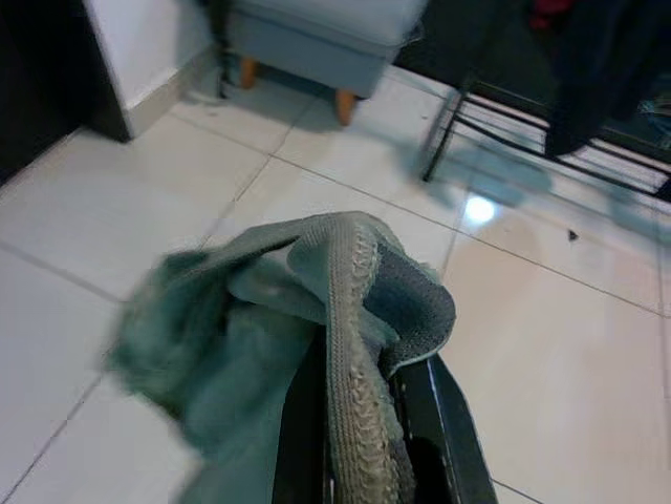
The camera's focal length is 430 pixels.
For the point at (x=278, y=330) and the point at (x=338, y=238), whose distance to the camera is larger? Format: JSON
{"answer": "point at (x=278, y=330)"}
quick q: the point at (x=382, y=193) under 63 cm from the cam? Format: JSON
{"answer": false}
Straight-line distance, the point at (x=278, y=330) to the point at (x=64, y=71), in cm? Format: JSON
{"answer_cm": 109.6}
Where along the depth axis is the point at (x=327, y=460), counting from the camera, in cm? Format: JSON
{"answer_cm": 6.0}
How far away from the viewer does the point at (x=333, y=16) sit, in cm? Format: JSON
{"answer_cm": 93.4}
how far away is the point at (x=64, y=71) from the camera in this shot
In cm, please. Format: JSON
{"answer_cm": 93.2}
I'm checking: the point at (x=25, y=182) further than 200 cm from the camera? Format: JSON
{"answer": false}
